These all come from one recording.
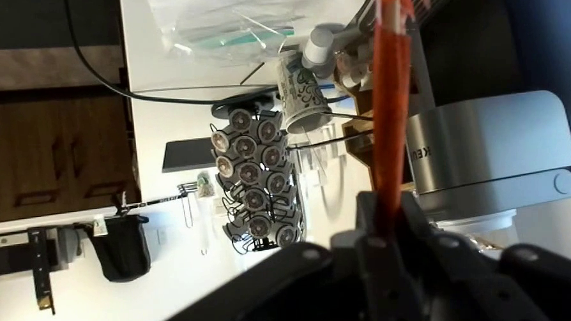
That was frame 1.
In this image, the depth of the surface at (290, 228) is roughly 1.00 m.
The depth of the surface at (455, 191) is 0.51 m.
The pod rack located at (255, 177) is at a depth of 1.00 m.
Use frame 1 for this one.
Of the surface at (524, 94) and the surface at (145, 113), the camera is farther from the surface at (145, 113).
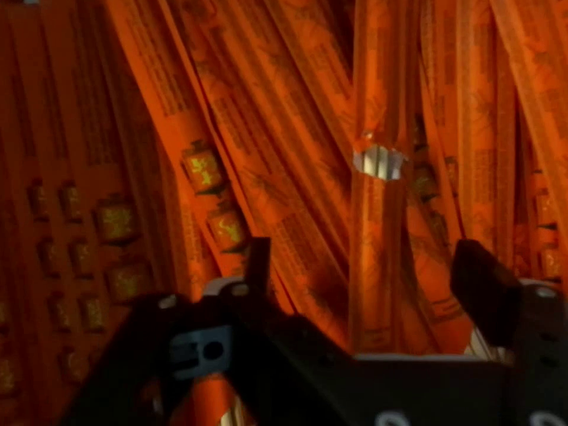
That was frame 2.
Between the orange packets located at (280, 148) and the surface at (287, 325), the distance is 0.10 m.
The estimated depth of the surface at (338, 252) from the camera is 0.19 m.
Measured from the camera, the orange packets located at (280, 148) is 0.18 m away.
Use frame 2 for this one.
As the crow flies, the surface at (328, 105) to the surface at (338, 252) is 0.06 m.
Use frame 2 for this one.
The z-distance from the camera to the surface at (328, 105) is 0.18 m.
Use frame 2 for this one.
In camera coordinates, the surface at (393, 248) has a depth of 0.19 m.
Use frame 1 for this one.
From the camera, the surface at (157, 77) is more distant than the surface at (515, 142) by 0.33 m.
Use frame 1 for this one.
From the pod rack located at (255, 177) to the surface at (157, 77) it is 0.29 m.
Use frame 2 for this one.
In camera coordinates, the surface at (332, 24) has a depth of 0.18 m.
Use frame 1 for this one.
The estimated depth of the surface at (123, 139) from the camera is 3.19 m.
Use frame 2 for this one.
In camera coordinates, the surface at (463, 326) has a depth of 0.20 m.
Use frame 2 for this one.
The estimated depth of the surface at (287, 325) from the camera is 0.10 m.
